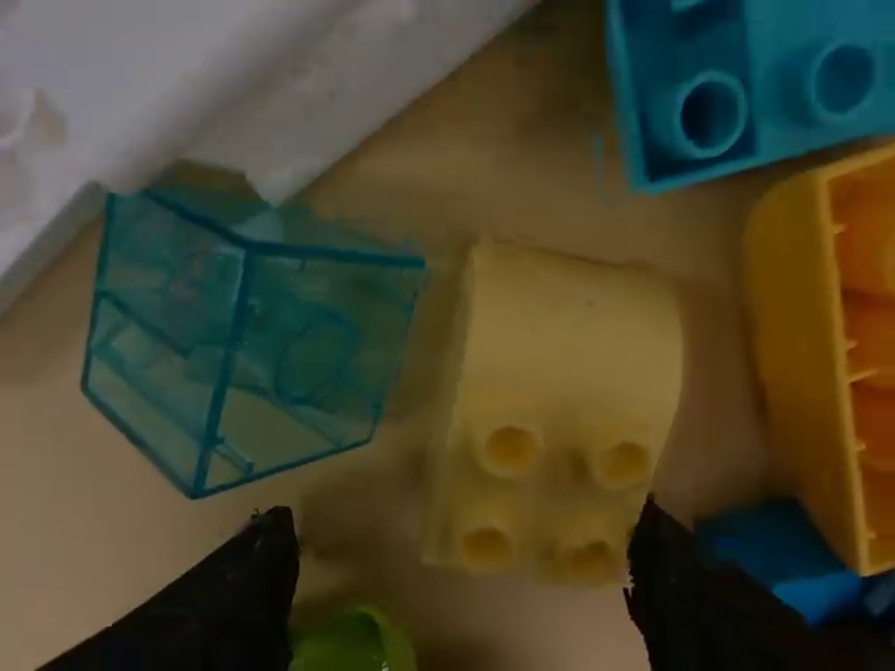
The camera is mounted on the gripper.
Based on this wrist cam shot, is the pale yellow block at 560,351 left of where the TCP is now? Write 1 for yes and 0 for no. 0
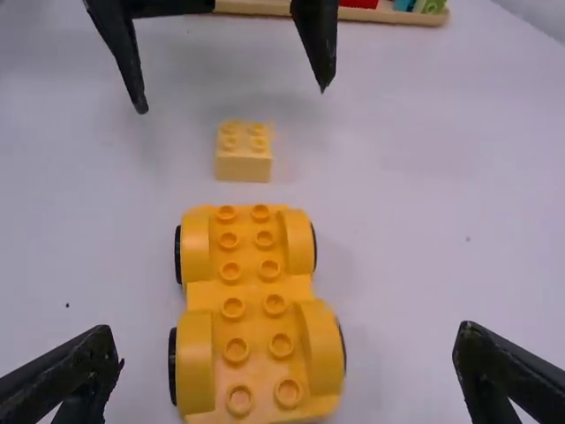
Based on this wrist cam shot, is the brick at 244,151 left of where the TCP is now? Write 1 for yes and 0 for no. 1
